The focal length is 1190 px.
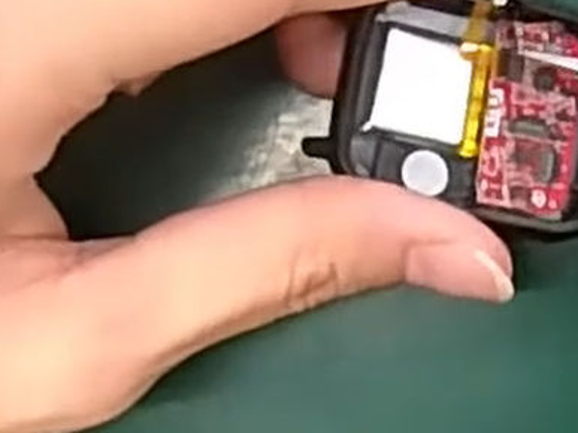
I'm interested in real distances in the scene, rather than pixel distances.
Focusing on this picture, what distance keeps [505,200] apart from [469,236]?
0.048 feet

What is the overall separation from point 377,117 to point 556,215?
0.03m

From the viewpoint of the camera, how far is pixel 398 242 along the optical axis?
0.17 meters

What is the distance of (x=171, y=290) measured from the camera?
0.551 feet

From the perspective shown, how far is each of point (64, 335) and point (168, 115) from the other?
64mm

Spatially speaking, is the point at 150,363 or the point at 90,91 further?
the point at 150,363

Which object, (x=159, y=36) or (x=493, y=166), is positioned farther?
(x=493, y=166)

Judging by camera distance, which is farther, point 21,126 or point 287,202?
point 287,202

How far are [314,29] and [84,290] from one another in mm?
55

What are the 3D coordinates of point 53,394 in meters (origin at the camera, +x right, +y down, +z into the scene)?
(-0.032, 0.024, 0.166)

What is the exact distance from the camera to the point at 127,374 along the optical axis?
0.17m

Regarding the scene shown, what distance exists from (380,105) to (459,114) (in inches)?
0.50

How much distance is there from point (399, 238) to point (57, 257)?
48 mm

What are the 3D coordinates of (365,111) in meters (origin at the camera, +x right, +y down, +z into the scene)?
(0.012, -0.016, 0.181)

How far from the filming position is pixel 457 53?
0.18m

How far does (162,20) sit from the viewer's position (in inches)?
5.82

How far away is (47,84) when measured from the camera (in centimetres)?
14.1

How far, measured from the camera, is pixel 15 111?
14.0 cm

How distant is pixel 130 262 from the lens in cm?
16.8

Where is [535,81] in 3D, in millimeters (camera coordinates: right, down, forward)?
(39, -21, 185)

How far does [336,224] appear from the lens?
16.9 centimetres
